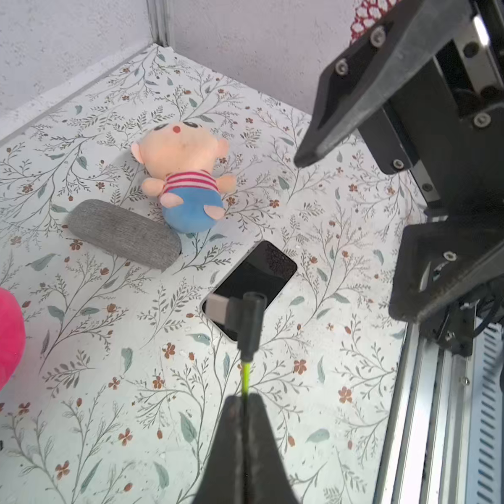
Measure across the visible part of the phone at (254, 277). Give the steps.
True size ≈ 6.9 cm
Edges: (238, 264), (276, 296)
Apparent size = √((276 - 238)² + (296 - 264)²) = 50 px
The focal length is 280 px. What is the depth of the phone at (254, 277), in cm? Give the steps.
Distance from the camera = focal length · true size / apparent size = 280 · 6.9 / 50 = 38.6 cm
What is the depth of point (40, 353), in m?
0.328
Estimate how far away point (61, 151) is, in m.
0.473
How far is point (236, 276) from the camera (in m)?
0.400
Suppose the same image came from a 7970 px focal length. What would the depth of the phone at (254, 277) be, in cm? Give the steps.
Distance from the camera = focal length · true size / apparent size = 7970 · 6.9 / 50 = 1099.9 cm
